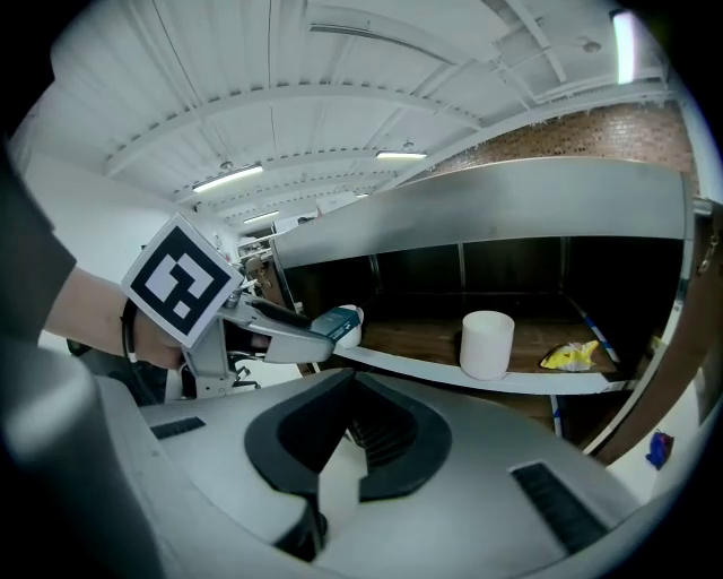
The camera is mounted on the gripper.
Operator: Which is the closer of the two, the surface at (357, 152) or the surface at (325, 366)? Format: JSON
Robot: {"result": "surface at (325, 366)"}
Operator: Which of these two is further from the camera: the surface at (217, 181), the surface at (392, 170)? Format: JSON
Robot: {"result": "surface at (392, 170)"}
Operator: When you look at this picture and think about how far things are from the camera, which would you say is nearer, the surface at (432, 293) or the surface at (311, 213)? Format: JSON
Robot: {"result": "surface at (432, 293)"}
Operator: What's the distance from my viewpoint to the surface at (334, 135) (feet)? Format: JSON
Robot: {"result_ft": 7.8}
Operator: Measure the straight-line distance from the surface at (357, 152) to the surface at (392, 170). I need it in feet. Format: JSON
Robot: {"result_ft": 5.6}
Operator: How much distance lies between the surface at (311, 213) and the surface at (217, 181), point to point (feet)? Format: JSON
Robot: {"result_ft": 10.3}
